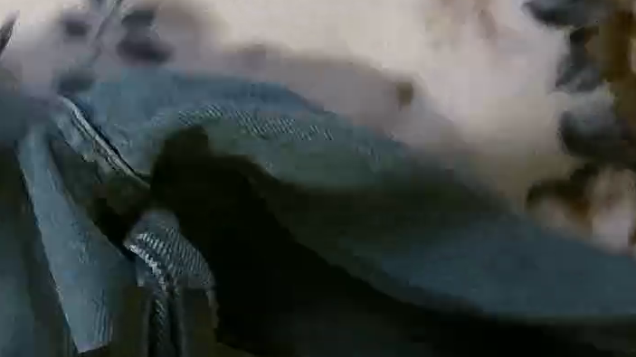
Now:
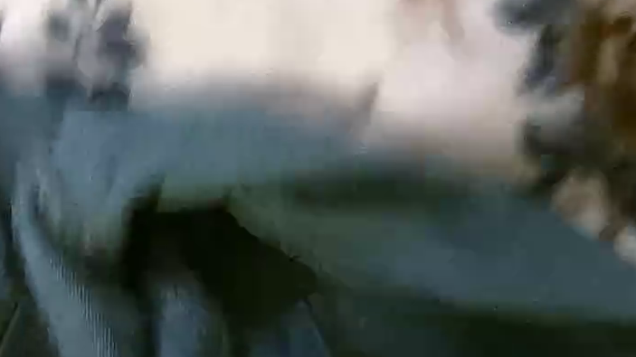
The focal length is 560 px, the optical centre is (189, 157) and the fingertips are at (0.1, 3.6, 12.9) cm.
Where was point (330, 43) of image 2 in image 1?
[363, 41]
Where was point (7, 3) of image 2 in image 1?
[18, 4]
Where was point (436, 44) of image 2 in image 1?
[471, 41]
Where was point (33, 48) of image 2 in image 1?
[47, 48]
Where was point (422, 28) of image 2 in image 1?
[456, 26]
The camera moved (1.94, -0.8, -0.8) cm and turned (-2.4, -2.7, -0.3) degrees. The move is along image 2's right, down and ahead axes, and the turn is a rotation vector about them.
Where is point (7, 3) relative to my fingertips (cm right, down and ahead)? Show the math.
In image 1: (18, 4)
Lens distortion: noticeable, but triangulation still works here
With the camera's turn undone = (18, 4) rotated by (2.4, 2.7, 0.3) degrees = (45, -20)
Shift in x = 45 - 7 = 38 px
Pixels from centre = 45 - 189 = -144 px
Depth = (focal length * move right - pixels from centre * move ahead) / shift = (560 * 1.94 - (-144) * (-0.8)) / 38 = (1086.4 - 115.2) / 38 = 971.2 / 38 = 25.6 cm
Right of the camera ≈ -8.9 cm
Down from the camera ≈ -7.6 cm
From the fingertips = (right, down, depth) - fingertips = (-8.9, -7.6, 25.6) - (0.1, 3.6, 12.9) = (-9.0, -11.2, 12.7) cm
Between the fingers? no
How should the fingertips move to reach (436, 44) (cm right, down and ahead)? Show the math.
In image 1: (471, 41)
Lens distortion: too large to triangulate
Depth by eye ≈ 16.1 cm
Right of the camera ≈ 7.7 cm
Down from the camera ≈ -3.5 cm
From the fingertips = (right, down, depth) - fingertips = (7.7, -3.5, 16.1) - (0.1, 3.6, 12.9) = (7.6, -7.1, 3.2) cm
Between the fingers? no
